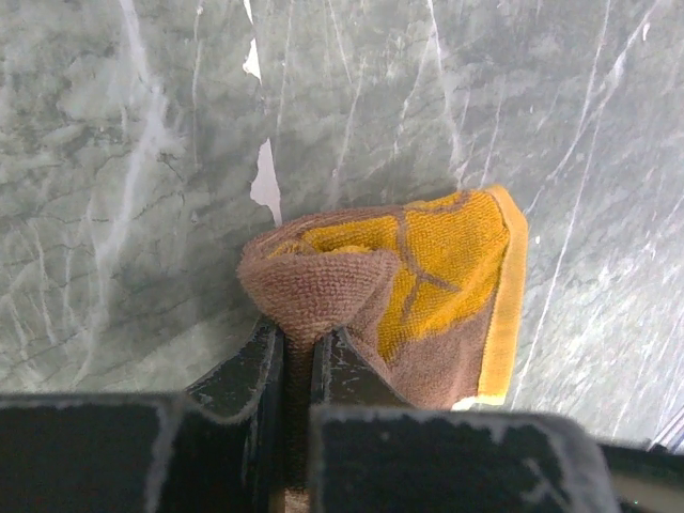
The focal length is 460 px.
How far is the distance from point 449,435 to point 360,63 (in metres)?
0.152

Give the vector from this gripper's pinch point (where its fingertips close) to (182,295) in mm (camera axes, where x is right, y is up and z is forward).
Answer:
(-40, 6, -4)

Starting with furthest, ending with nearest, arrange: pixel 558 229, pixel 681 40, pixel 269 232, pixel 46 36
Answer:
pixel 681 40, pixel 558 229, pixel 269 232, pixel 46 36

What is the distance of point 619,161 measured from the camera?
0.301m

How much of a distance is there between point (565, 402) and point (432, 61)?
0.961 ft

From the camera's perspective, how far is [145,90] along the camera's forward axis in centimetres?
12.2

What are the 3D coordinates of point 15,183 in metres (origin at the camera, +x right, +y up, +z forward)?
(-0.080, 0.018, 0.110)

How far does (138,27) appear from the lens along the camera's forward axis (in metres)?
0.117

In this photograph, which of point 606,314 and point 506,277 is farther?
point 606,314

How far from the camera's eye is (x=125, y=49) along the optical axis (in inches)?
4.59

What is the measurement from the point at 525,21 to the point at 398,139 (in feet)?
0.290

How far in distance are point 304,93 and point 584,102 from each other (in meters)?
0.181

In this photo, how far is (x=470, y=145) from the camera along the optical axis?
0.208 meters

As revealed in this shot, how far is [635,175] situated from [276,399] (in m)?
0.334

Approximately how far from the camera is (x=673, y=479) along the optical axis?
121 millimetres

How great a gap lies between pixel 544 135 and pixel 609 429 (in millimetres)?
338

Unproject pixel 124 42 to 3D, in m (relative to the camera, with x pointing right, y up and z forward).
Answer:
(-0.056, 0.055, 0.116)

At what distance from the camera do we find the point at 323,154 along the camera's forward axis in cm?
16.2

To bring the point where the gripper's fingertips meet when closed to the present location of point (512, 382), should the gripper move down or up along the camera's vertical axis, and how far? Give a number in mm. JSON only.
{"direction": "down", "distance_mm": 62}

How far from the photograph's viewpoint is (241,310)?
6.28 inches

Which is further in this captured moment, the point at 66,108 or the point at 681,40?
the point at 681,40

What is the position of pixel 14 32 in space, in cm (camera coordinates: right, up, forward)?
(-7.5, 5.1, 10.2)

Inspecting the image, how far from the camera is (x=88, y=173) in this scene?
0.119 meters

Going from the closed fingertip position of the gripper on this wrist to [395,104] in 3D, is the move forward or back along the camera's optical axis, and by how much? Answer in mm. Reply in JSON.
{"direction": "forward", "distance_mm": 27}

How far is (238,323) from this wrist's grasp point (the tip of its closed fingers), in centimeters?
2.8

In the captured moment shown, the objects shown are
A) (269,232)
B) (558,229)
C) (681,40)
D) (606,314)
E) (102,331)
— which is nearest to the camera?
(102,331)

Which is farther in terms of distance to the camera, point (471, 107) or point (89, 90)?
point (471, 107)
